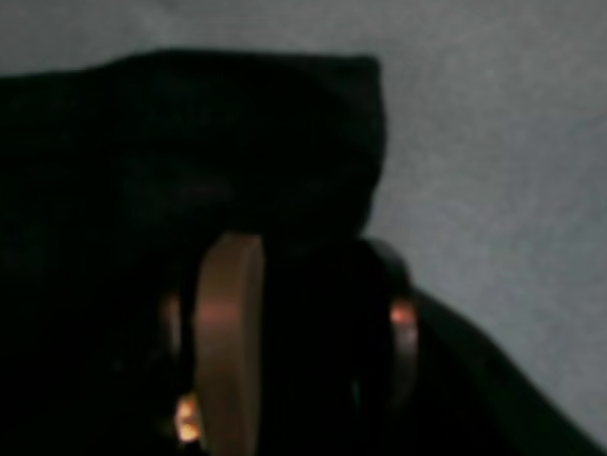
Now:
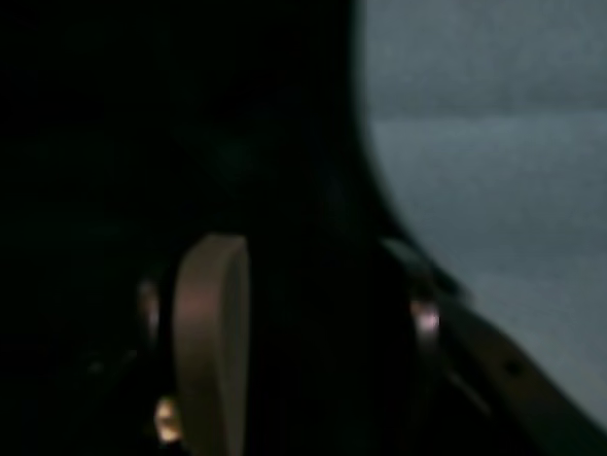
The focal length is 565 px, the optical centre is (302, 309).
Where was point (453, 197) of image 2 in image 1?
out of view
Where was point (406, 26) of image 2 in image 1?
out of view
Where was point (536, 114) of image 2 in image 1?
out of view
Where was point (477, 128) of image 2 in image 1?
out of view
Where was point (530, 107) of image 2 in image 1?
out of view
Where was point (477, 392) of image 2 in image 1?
on the gripper
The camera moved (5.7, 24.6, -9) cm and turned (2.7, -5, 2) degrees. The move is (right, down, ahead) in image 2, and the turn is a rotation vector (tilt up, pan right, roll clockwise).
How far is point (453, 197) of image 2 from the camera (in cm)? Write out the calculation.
Match in image 1: out of view, so can't triangulate
Estimated depth ≈ 18.0 cm
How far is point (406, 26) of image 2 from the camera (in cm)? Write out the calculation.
Match in image 1: out of view, so can't triangulate
Estimated depth ≈ 18.3 cm
